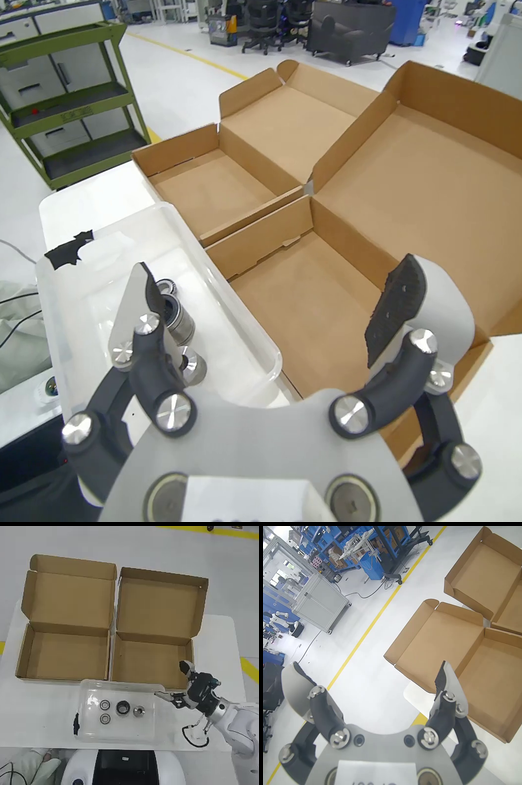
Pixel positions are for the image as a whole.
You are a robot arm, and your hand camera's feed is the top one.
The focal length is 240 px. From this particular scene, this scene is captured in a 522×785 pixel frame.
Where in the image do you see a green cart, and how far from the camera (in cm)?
(53, 98), 128.9 cm

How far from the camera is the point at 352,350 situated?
0.32 meters

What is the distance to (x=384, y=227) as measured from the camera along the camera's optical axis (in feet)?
1.06

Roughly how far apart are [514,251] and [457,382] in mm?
166

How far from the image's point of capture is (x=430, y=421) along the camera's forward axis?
7.2 cm

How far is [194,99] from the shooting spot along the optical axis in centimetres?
213.7

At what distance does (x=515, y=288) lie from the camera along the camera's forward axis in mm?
240

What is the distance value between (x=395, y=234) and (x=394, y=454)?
0.822 ft

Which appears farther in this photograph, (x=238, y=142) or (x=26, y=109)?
(x=26, y=109)

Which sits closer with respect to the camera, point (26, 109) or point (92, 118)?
point (26, 109)

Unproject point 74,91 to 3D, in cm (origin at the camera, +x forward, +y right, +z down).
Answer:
(132.8, -112.3, -100.7)

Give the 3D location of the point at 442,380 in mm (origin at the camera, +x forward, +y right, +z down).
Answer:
(73, 60, 39)

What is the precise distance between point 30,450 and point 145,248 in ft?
1.78

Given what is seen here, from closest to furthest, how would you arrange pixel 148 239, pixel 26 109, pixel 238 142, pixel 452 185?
pixel 452 185
pixel 148 239
pixel 238 142
pixel 26 109

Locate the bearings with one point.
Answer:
(177, 317)

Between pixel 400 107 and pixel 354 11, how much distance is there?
314.3 cm

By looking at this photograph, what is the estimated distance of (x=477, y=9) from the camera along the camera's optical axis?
271.3 centimetres

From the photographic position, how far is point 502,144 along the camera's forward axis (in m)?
0.26

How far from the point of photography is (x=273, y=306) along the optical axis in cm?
35.8
